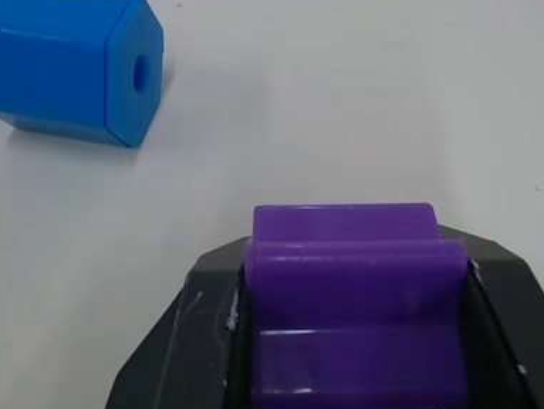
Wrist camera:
(1) Tell me how far into the scene the purple block at (355,313) sits, measured from the camera.
(1) 0.113m
(2) 0.076m
(3) 0.168m
(4) 0.250m
Solution: (2) 0.076m
(2) How long would a straight line from the blue block at (67,60) to the point at (218,389) be?
(1) 0.043m
(2) 0.011m
(3) 0.022m
(4) 0.084m
Solution: (4) 0.084m
(3) What distance separates the point at (396,341) from the purple block at (355,313)?
Solution: 0.007m
(4) Guess how far the point at (202,179) is from the lens.
(1) 0.087m
(2) 0.039m
(3) 0.131m
(4) 0.058m
Solution: (3) 0.131m
(5) What's the depth of the blue block at (67,60) in this frame?
(1) 0.053m
(2) 0.024m
(3) 0.011m
(4) 0.116m
Solution: (4) 0.116m
(6) Which is the more faraway one, the point at (396,341) or the point at (202,235)?
(1) the point at (396,341)
(2) the point at (202,235)
Solution: (2) the point at (202,235)
(7) Let me know the depth of the point at (47,168).
(1) 0.268m
(2) 0.132m
Solution: (2) 0.132m
